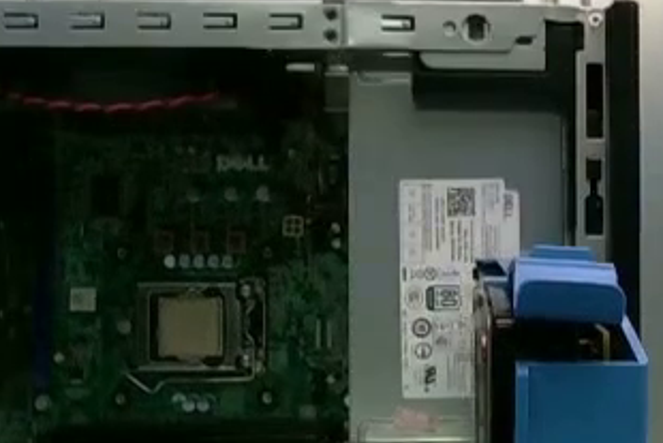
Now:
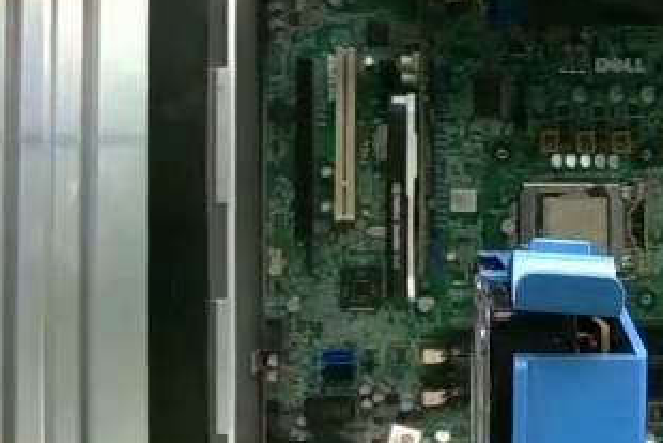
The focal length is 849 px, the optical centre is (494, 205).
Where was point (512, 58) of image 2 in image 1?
[133, 158]
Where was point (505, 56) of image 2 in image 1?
[126, 156]
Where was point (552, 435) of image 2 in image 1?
moved
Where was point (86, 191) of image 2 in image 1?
out of view
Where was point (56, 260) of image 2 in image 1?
out of view
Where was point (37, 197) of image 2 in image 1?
out of view
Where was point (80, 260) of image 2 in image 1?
out of view
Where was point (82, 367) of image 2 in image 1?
out of view
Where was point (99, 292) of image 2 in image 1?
out of view
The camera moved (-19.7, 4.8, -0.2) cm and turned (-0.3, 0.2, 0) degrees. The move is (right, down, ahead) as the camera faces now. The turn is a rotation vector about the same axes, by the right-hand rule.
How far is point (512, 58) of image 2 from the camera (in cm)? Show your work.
In image 1: (133, 158)
Lens distortion: small
Without the rotation = (133, 158) rotated by (0.3, -0.2, 0) degrees = (129, 153)
Disparity in x = 129 - 512 = -383 px
Pixels from centre = 129 - 494 = -365 px
Depth = (focal length · move right - pixels from centre · move ahead) / disparity = (849 · (-19.7) - (-365) · (-0.2)) / (-383) = (-16725.3 - 73) / (-383) = -16798.3 / (-383) = 43.9 cm
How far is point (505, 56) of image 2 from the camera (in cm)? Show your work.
In image 1: (126, 156)
Lens distortion: small
Without the rotation = (126, 156) rotated by (0.3, -0.2, 0) degrees = (122, 151)
Disparity in x = 122 - 505 = -383 px
Pixels from centre = 122 - 494 = -372 px
Depth = (focal length · move right - pixels from centre · move ahead) / disparity = (849 · (-19.7) - (-372) · (-0.2)) / (-383) = (-16725.3 - 74.4) / (-383) = -16799.7 / (-383) = 43.9 cm
